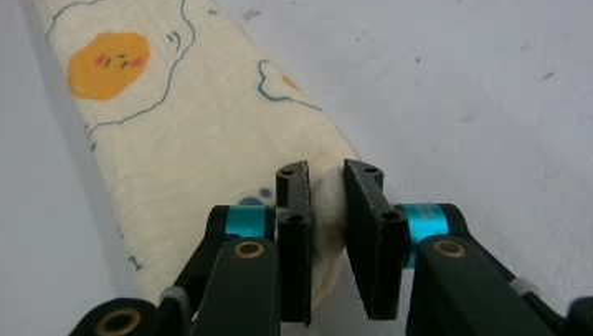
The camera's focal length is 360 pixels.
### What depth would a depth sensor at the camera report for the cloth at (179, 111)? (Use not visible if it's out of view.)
about 13.4 cm

